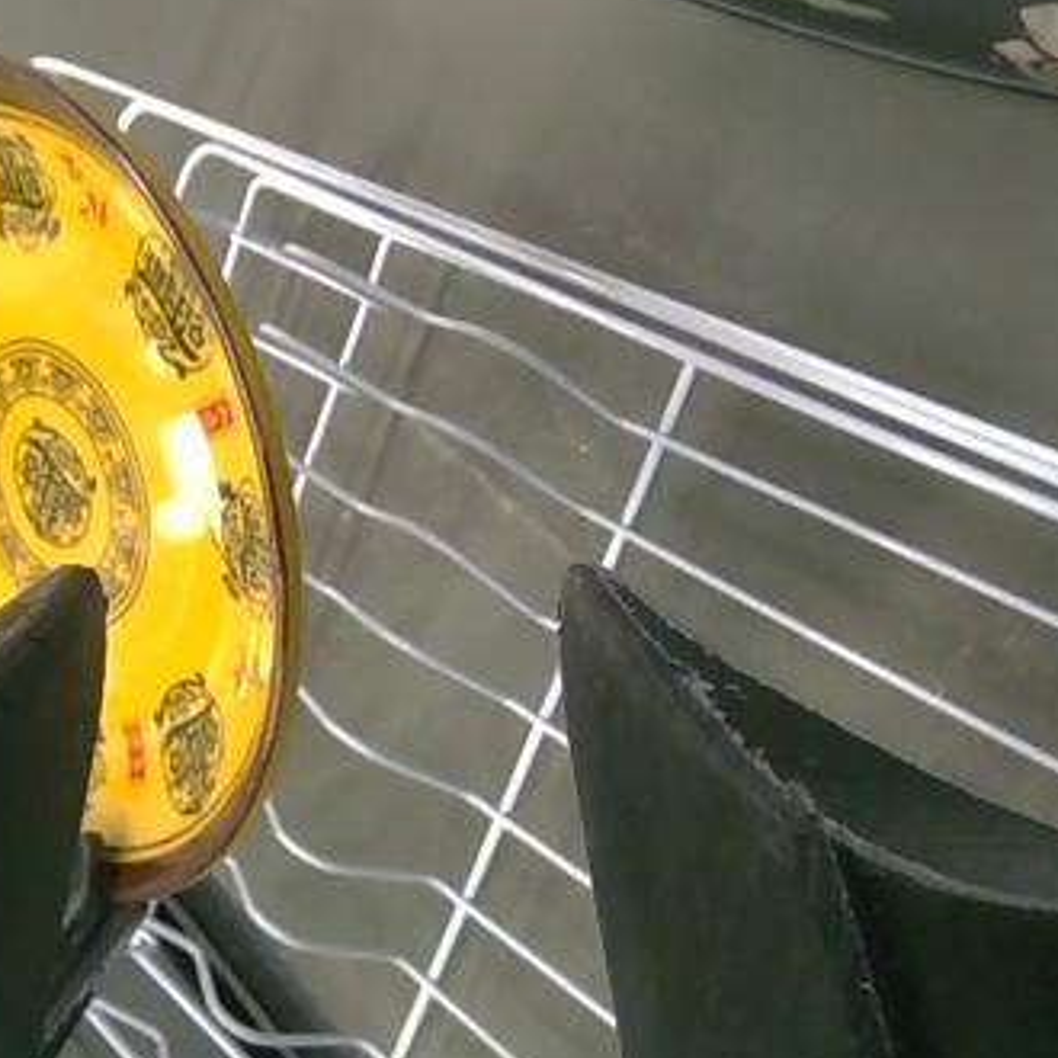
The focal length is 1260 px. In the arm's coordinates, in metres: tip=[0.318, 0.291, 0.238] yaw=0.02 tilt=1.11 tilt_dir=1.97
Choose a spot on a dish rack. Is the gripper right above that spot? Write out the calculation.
Dish rack: at (1043, 626)
Where the gripper would land: (847, 577)
Gap right in the image ≈ 0.045 m
Gap up in the image ≈ -0.011 m
Image right, in the arm's axes = (cos(yaw), sin(yaw)) = (cos(0.02), sin(0.02)) = (1.000, 0.020)
Image up, in the arm's axes = (-sin(yaw), cos(yaw)) = (-0.020, 1.000)
Move = gap right * image right + gap up * image up = 0.045 * (1.000, 0.020) + (-0.011) * (-0.020, 1.000) = (0.045, -0.010) m
Goal = tip + move = (0.318, 0.291) + (0.045, -0.010) = (0.363, 0.281) m
Length of the move = sqrt(0.045^2 + (-0.010)^2) = 0.046 m
Lined up (within 0.02 m)? 0.046 >= 0.02, so no
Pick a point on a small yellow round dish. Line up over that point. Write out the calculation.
Small yellow round dish: at (24, 392)
Where the gripper would land: (847, 577)
Gap right in the image ≈ -0.093 m
Gap up in the image ≈ 0.034 m
Image right, in the arm's axes = (cos(yaw), sin(yaw)) = (cos(0.02), sin(0.02)) = (1.000, 0.020)
Image up, in the arm's axes = (-sin(yaw), cos(yaw)) = (-0.020, 1.000)
Move = gap right * image right + gap up * image up = -0.093 * (1.000, 0.020) + 0.034 * (-0.020, 1.000) = (-0.094, 0.032) m
Goal = tip + move = (0.318, 0.291) + (-0.094, 0.032) = (0.224, 0.323) m
Length of the move = sqrt((-0.094)^2 + 0.032^2) = 0.099 m
Lined up already (within 0.02 m)? 0.099 >= 0.02, so no
